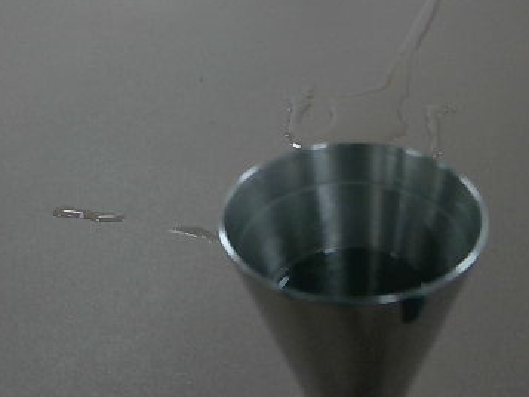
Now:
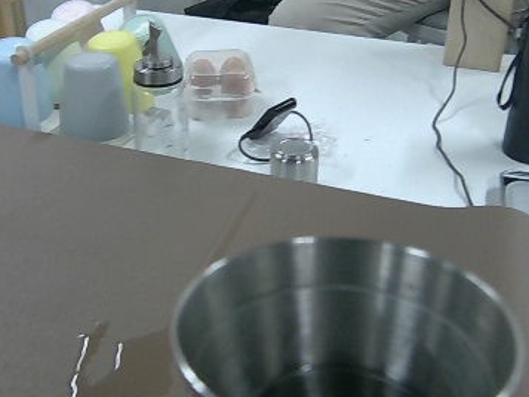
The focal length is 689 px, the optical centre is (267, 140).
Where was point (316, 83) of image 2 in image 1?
out of view
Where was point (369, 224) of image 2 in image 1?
out of view
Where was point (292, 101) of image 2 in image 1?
out of view
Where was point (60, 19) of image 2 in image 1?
out of view
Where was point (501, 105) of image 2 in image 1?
out of view
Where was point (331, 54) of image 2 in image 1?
out of view
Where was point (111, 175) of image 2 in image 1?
out of view
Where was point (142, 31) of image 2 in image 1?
out of view
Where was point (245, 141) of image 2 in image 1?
out of view
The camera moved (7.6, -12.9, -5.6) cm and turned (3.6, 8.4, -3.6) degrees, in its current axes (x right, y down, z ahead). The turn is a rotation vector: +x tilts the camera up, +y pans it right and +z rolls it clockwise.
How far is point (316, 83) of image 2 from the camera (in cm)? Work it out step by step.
In image 1: out of view, so can't triangulate
Depth by eye ~ 108.6 cm
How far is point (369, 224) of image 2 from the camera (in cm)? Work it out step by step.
In image 1: out of view, so can't triangulate
Depth by eye ~ 57.5 cm
